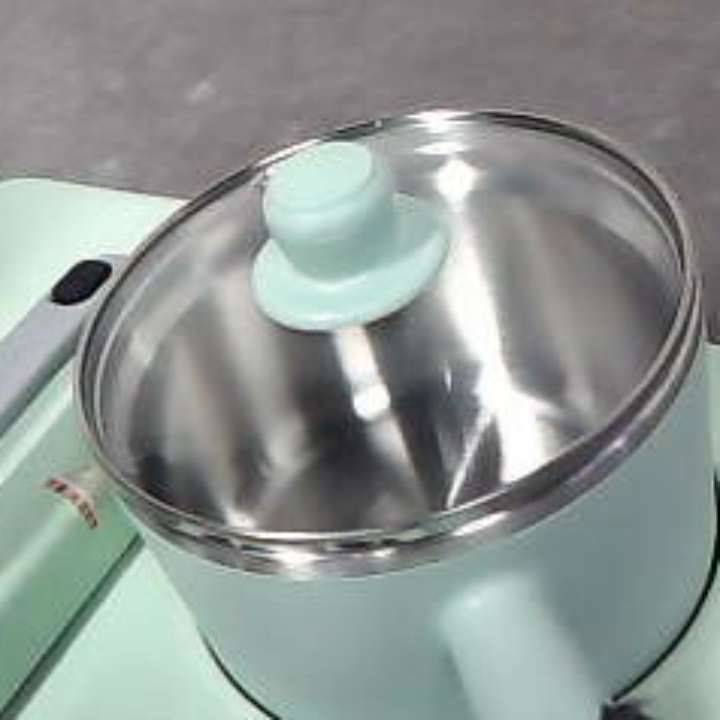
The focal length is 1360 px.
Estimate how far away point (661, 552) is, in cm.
33.0
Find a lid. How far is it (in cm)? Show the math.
Position in the image: (406, 334)
Edge pixels: (94, 449), (689, 236)
Apparent size = sqrt((689 - 94)**2 + (449 - 236)**2) = 632 px
Physical size ~ 15.2 cm
Distance = focal length * physical size / apparent size = 1360 * 15.2 / 632 = 32.7 cm
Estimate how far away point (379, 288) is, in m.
0.318
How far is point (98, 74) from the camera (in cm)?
78.8
